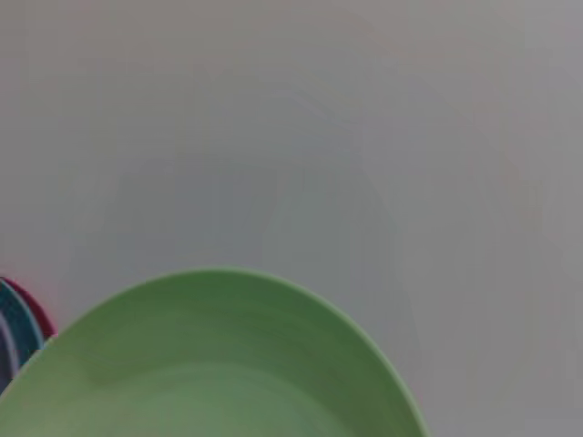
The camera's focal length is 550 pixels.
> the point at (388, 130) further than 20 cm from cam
Yep.
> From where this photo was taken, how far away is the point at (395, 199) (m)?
0.422 m.
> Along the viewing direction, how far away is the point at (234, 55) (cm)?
46.3 cm.
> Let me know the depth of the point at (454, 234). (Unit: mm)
409 mm.
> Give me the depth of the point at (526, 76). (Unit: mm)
413 mm.
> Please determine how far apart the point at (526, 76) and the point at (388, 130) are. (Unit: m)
0.107 m.
